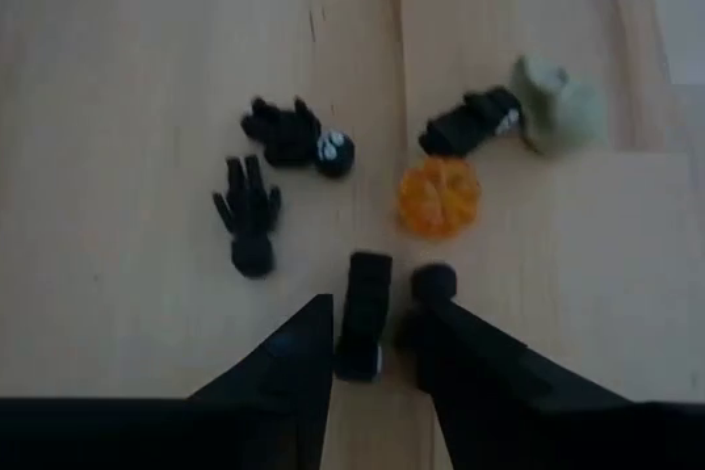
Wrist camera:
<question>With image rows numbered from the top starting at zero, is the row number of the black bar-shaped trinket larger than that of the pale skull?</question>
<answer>yes</answer>
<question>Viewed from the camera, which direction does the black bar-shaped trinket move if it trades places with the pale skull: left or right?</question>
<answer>right</answer>
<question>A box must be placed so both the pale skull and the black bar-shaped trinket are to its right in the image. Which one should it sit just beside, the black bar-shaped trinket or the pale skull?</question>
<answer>the black bar-shaped trinket</answer>
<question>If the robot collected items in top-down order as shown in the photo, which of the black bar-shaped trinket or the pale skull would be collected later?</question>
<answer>the black bar-shaped trinket</answer>
